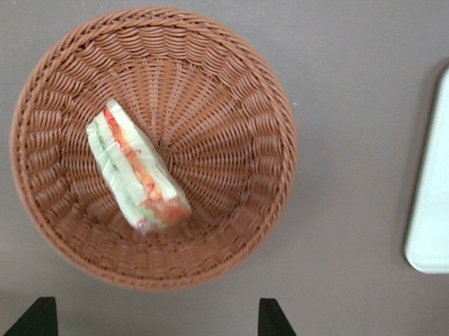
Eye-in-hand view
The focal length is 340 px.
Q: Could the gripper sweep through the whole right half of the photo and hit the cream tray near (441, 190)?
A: yes
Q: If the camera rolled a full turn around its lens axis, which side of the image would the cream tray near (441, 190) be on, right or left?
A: right
